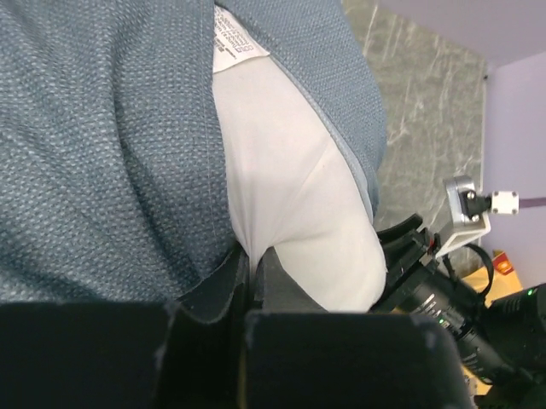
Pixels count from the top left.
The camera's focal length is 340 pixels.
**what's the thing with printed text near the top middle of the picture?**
it's a white fabric label.

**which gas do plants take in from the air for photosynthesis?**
carbon dioxide

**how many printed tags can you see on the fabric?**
there's one printed tag.

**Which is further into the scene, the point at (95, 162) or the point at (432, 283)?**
the point at (432, 283)

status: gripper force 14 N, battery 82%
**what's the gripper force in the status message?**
14 N

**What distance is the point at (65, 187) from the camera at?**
11.7 centimetres

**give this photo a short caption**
gripper pinching white fabric

